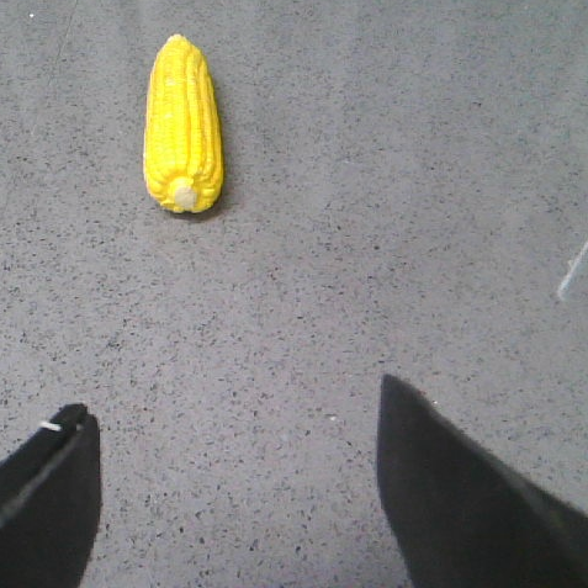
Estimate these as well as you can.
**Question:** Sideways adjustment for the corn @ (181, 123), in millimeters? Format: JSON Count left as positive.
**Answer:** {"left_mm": 35}

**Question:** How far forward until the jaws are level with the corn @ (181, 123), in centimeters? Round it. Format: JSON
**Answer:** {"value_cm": 29}

